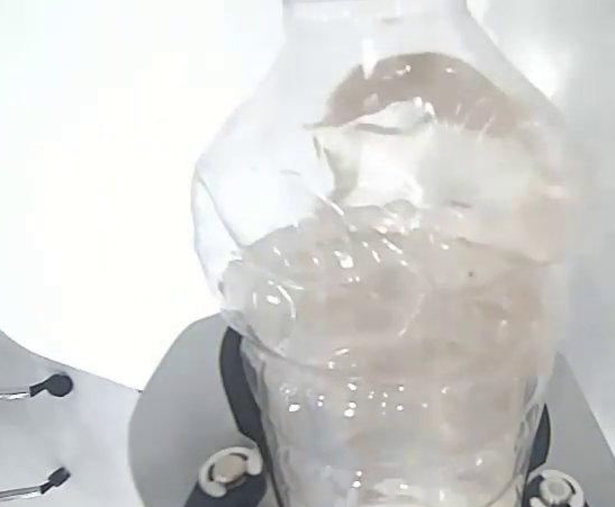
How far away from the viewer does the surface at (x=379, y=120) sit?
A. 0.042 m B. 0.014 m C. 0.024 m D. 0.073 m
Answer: D. 0.073 m
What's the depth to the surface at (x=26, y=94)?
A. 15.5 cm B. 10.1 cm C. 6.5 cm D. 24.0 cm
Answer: D. 24.0 cm
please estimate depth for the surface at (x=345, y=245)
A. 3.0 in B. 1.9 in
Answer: A. 3.0 in
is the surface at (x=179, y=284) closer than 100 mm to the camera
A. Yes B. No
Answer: B. No
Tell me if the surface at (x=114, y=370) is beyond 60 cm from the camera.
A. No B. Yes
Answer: A. No
